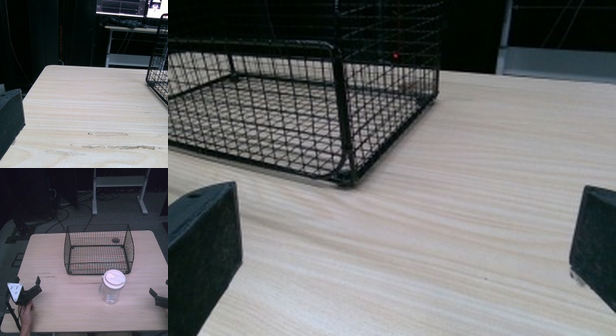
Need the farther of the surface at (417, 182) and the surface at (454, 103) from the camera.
The surface at (454, 103) is the more distant one.
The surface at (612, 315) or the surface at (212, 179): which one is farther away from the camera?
My answer is the surface at (212, 179).
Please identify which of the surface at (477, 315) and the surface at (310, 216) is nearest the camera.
The surface at (477, 315) is nearer.
